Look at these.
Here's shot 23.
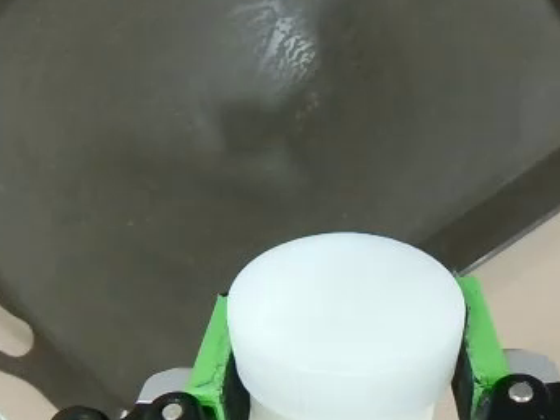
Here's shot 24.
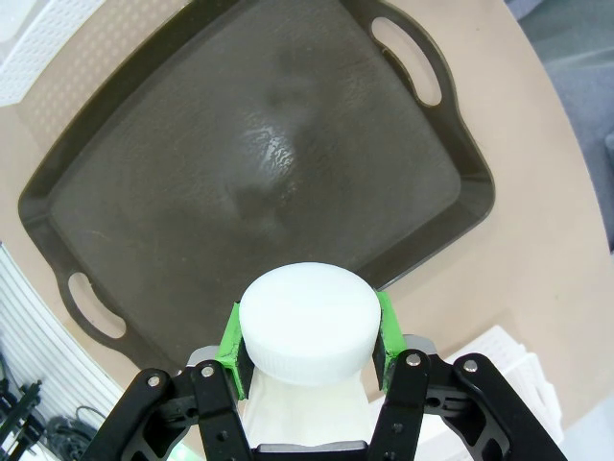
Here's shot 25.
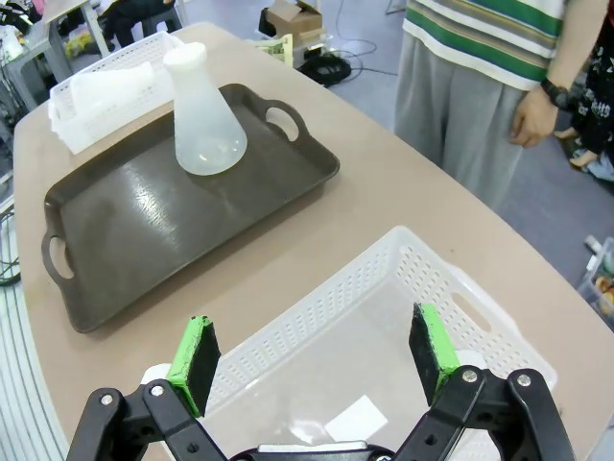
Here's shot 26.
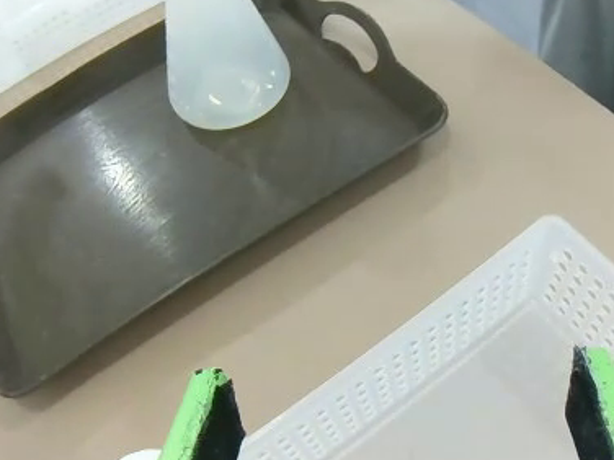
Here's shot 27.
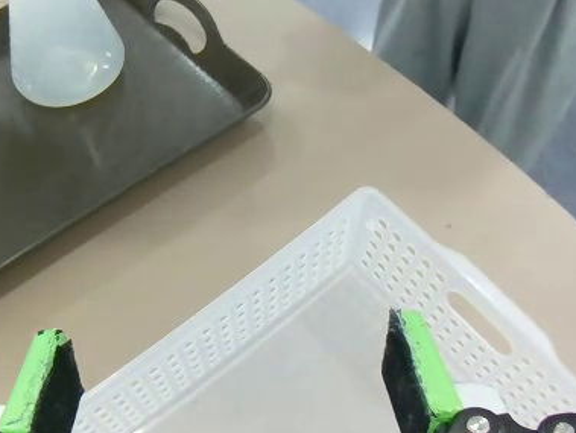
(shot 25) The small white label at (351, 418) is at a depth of 12 inches.
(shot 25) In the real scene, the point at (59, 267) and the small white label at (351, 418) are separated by 16 inches, point to point.
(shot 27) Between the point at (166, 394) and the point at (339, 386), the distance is 4 inches.
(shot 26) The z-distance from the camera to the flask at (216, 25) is 16 inches.
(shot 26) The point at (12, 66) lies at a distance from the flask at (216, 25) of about 12 inches.
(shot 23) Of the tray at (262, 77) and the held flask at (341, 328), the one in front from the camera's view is the held flask.
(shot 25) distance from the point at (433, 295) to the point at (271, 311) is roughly 7 inches
